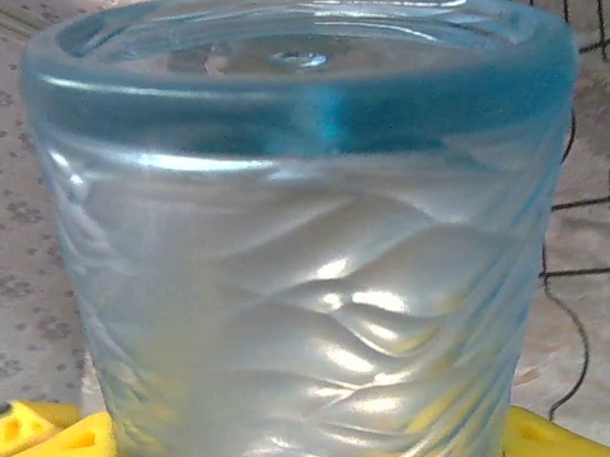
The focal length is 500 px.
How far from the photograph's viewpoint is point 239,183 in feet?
0.186

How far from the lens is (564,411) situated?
0.894 feet

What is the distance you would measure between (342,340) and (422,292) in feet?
0.038

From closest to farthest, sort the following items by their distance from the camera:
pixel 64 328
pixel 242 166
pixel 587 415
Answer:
pixel 242 166
pixel 587 415
pixel 64 328

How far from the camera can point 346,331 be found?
0.197 feet

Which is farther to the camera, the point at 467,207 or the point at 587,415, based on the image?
the point at 587,415

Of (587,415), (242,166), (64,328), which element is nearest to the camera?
(242,166)

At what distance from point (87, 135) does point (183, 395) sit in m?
0.035

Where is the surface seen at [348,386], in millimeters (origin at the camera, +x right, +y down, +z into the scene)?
(5, 20, 61)

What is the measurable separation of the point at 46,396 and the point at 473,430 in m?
0.814

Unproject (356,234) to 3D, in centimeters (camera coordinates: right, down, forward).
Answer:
(0.6, 0.1, 5.9)

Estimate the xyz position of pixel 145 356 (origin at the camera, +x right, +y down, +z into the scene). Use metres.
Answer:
(-0.021, 0.017, 0.063)

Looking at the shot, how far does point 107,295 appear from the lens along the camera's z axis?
0.064 meters

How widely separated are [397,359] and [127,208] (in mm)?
38

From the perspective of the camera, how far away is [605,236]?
27.8cm

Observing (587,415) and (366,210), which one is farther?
(587,415)

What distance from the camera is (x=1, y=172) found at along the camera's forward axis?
2.457 feet

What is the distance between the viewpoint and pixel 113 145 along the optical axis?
59 mm

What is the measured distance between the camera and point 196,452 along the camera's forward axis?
2.56 inches

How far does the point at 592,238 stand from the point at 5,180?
781mm

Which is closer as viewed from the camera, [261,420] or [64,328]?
[261,420]

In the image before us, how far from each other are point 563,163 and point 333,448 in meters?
0.293

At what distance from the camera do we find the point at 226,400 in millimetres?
62
